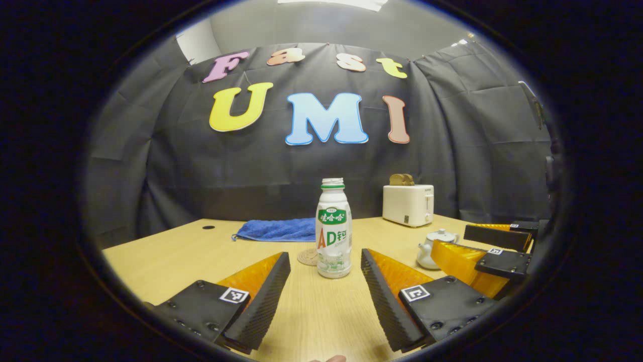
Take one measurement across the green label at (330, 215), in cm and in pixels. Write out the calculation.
Real size: about 4.2 cm
Edge pixels: (318, 215), (346, 215)
Size in pixels = 346 - 318 = 28 px
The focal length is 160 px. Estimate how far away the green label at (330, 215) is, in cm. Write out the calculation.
Distance = focal length * real size / size in pixels = 160 * 4.2 / 28 = 24.0 cm
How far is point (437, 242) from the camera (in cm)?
12.3
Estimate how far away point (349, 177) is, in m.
0.692
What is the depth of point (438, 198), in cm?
72.6
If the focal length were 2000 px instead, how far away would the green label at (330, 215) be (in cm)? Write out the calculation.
Distance = focal length * real size / size in pixels = 2000 * 4.2 / 28 = 300.0 cm
